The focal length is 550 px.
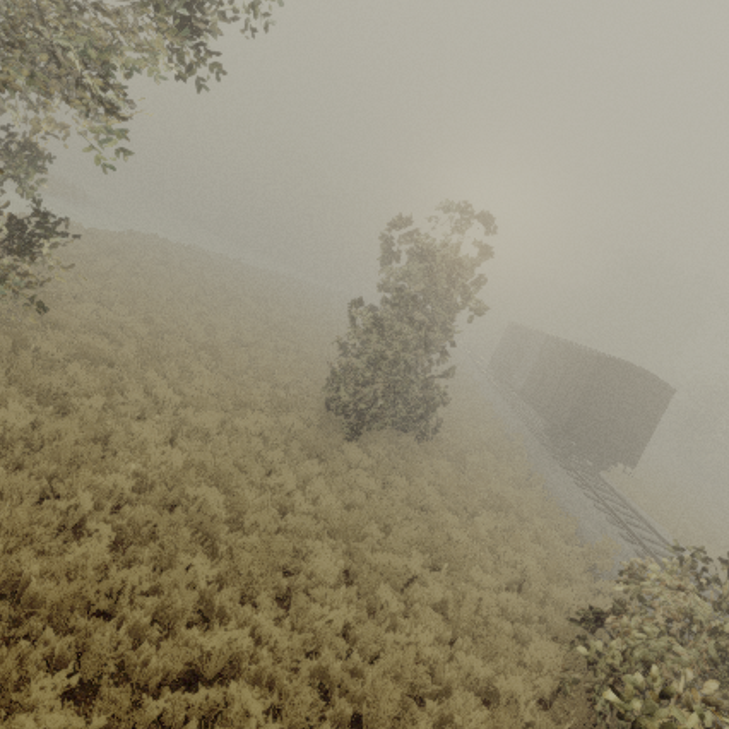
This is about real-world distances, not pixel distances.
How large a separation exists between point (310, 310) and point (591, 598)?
28371 mm

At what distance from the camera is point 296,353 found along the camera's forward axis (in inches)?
912

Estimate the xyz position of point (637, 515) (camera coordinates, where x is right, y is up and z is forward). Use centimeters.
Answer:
(973, -533, 1973)

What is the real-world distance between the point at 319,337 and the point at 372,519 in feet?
54.2

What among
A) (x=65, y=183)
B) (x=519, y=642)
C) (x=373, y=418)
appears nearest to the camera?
(x=519, y=642)

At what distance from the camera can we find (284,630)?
23.2 feet

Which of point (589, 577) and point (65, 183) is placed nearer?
point (589, 577)

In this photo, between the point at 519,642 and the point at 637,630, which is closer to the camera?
the point at 637,630

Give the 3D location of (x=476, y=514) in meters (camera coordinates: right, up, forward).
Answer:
(2.95, -3.88, 14.60)

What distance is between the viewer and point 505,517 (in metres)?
14.5

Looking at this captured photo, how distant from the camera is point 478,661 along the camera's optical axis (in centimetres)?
787

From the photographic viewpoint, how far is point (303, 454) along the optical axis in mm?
13246

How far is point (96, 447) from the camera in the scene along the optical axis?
8763 millimetres

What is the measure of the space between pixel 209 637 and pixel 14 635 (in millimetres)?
1927

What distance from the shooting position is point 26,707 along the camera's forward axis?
486 centimetres

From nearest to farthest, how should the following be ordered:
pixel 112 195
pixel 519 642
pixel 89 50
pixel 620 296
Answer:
1. pixel 89 50
2. pixel 519 642
3. pixel 620 296
4. pixel 112 195

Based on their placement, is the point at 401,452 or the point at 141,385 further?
the point at 401,452

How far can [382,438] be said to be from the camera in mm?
16002

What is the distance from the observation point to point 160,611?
680 cm

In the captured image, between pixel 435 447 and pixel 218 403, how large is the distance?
7.49m

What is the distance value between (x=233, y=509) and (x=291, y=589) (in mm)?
1633

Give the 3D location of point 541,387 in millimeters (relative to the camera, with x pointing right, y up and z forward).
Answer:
(8857, -1088, 27307)
